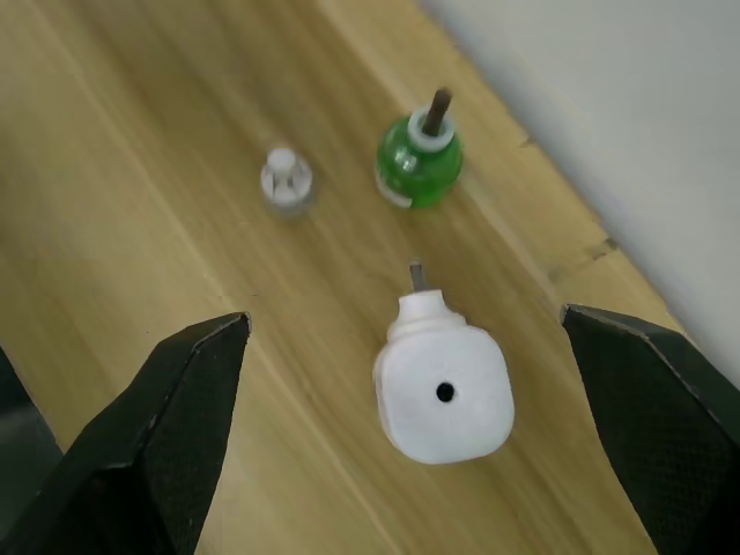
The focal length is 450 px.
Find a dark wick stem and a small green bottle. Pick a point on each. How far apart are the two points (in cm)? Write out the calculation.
Dark wick stem: at (443, 97), depth ≈ 17.5 cm
Small green bottle: at (420, 150), depth ≈ 19.4 cm
Offset across the image ≈ 1.7 cm
Depth offset = 19.4 − 17.5 = 1.9 cm
Straight-line distance = √(offset across the image² + depth offset²) = √(1.7² + 1.9²) = 2.5 cm
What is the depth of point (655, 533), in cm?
7.1
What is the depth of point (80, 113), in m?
0.22
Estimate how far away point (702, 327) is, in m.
0.24
